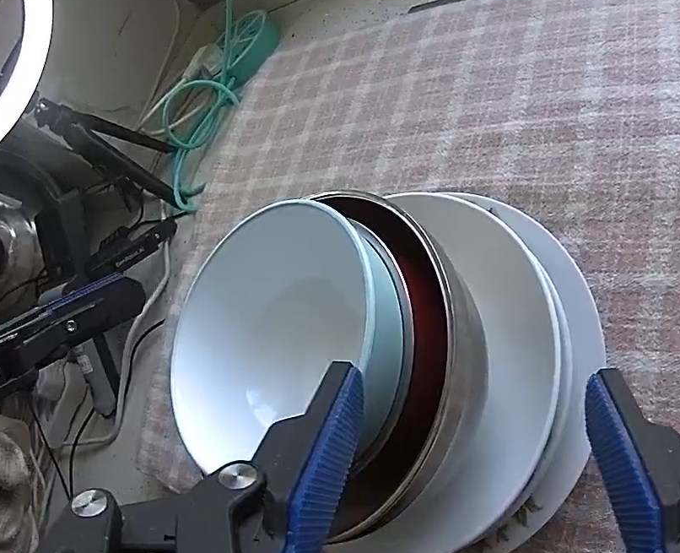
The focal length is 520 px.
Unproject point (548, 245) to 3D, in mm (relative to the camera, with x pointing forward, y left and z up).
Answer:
(233, -99, 15)

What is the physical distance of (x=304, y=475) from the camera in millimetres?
87

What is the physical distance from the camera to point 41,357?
196mm

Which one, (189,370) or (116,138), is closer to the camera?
(189,370)

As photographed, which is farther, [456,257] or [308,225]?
[456,257]

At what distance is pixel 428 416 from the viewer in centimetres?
16.2

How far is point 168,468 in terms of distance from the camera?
409mm

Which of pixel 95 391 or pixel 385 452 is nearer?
pixel 385 452

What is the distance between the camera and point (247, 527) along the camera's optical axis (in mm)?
77

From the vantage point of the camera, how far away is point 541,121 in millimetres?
289

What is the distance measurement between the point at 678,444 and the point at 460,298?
0.342 feet

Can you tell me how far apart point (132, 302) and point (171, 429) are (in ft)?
0.73

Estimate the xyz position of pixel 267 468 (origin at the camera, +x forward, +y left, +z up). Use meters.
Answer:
(0.089, 0.014, -0.034)

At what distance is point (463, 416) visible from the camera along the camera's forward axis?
0.580 feet

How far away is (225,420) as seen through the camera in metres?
0.21

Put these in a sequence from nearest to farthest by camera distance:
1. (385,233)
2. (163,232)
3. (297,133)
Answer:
(385,233)
(297,133)
(163,232)

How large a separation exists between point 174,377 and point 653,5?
1.181 ft

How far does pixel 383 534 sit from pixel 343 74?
36.8 cm

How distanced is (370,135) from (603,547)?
1.025 feet

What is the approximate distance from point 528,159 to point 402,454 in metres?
0.20

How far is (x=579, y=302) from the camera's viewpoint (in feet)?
0.71

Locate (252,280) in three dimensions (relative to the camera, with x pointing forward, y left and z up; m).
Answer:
(0.222, 0.038, -0.002)

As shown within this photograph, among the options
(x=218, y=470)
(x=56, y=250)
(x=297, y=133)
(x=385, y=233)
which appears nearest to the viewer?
(x=218, y=470)
